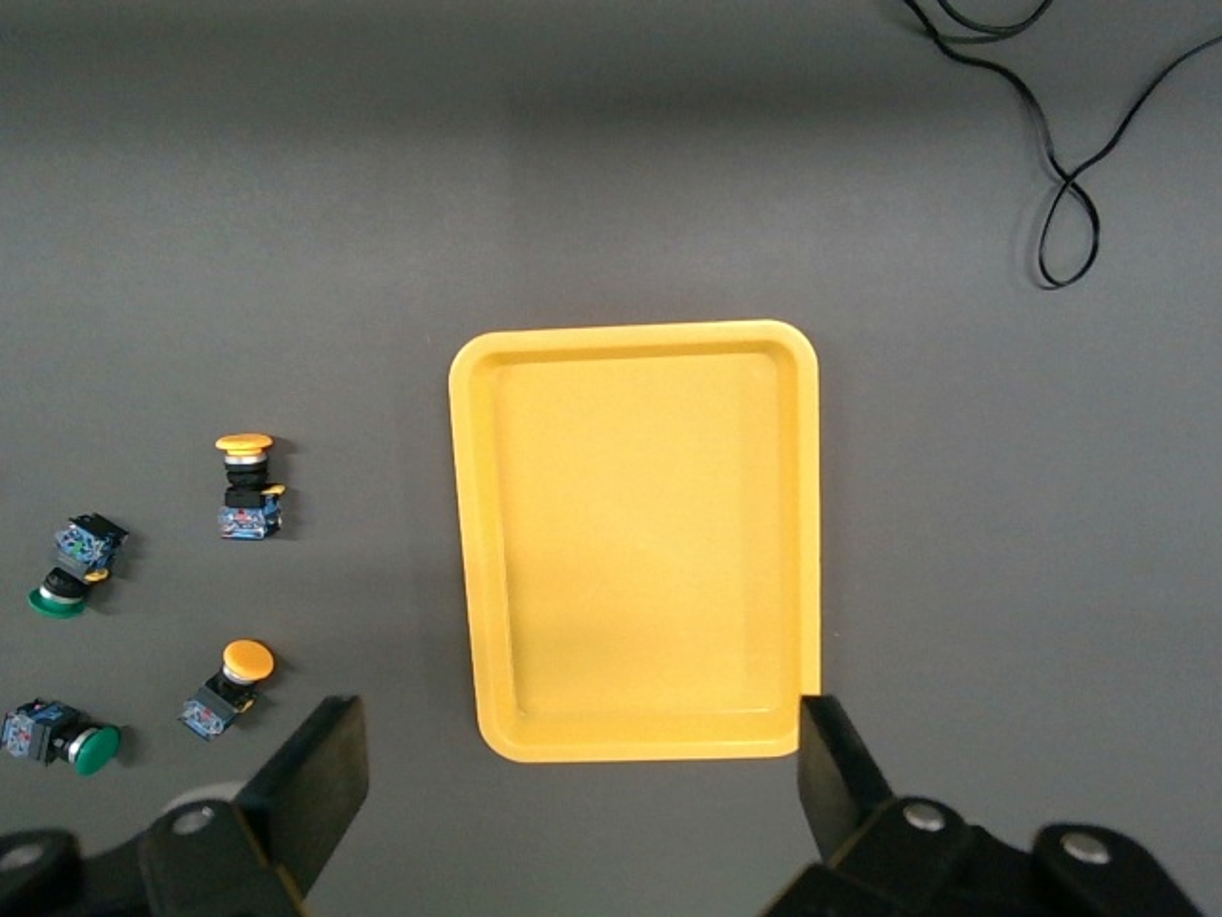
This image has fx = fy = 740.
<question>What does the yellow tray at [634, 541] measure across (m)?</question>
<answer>That'd be about 0.267 meters.</answer>
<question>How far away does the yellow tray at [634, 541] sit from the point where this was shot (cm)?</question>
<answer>Estimated at 57.8 centimeters.</answer>
